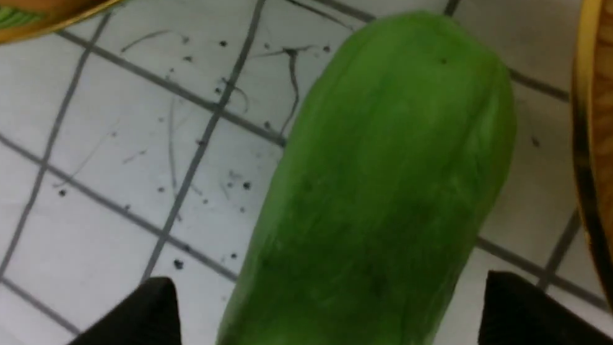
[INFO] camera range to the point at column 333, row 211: 112 mm
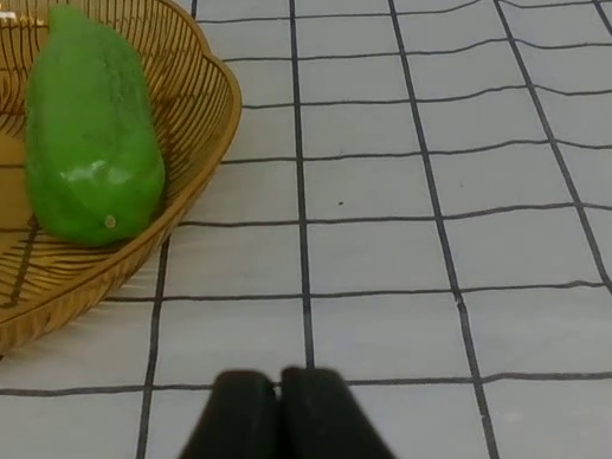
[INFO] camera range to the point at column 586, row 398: 313 mm
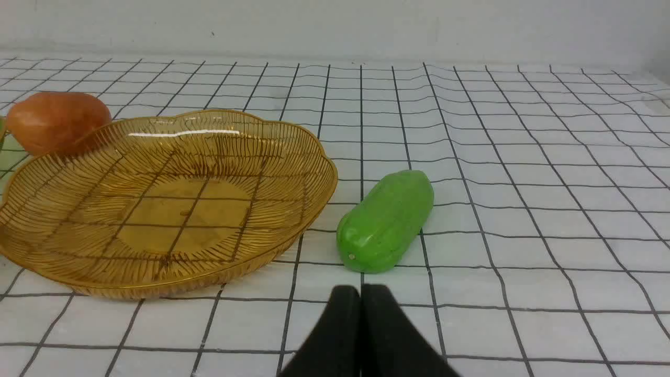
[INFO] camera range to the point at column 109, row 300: 311 mm
